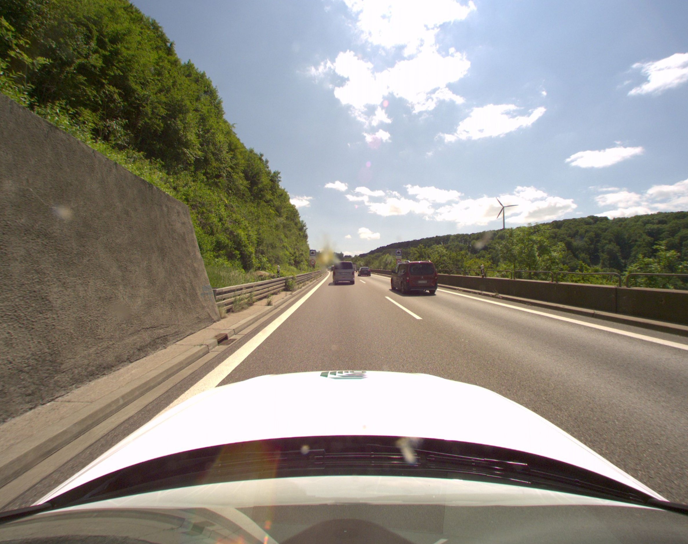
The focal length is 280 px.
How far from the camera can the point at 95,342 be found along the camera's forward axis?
3708mm

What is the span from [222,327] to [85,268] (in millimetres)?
3142

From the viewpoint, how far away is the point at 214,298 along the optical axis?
733 centimetres

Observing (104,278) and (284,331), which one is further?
(284,331)

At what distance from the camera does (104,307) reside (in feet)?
13.0

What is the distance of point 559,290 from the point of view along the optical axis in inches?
400

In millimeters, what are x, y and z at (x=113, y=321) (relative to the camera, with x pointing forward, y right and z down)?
(4085, -3370, 715)

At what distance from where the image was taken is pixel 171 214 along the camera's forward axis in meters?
6.38

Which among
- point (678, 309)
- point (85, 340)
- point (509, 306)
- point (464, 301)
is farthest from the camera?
point (464, 301)

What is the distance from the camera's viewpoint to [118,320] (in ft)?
13.6

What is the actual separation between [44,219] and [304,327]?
16.4 ft

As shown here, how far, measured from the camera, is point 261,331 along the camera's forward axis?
668cm

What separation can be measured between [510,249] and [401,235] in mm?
15937

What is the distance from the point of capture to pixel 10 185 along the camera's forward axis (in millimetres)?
3142

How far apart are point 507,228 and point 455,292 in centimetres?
1339

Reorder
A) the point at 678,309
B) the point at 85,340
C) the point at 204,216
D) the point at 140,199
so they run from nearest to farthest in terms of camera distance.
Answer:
the point at 85,340 → the point at 140,199 → the point at 678,309 → the point at 204,216

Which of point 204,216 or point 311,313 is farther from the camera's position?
point 204,216

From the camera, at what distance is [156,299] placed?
5.13 meters

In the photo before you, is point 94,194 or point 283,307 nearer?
point 94,194

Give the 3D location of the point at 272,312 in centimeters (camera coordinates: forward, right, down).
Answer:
(958, -244, 134)

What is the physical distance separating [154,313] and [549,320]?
9282 mm

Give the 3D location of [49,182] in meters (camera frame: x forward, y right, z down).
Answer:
(3.61, -3.87, -1.16)

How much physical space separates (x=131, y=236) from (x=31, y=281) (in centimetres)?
194
